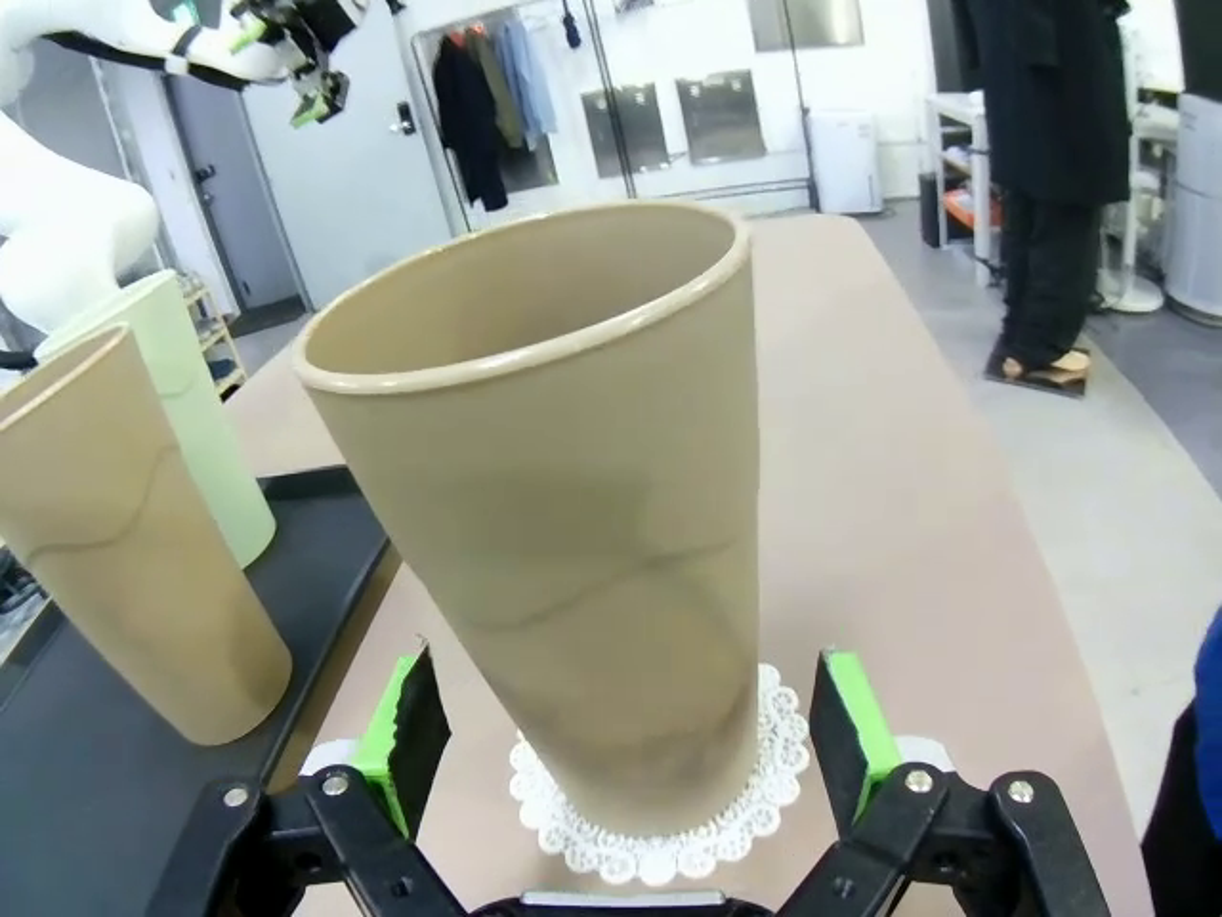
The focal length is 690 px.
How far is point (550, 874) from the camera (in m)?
0.180
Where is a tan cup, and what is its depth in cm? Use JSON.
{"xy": [556, 518], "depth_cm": 10.1}
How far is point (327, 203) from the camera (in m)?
3.877
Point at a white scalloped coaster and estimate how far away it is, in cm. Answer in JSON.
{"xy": [659, 856], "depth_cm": 17.9}
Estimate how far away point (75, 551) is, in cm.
17.4
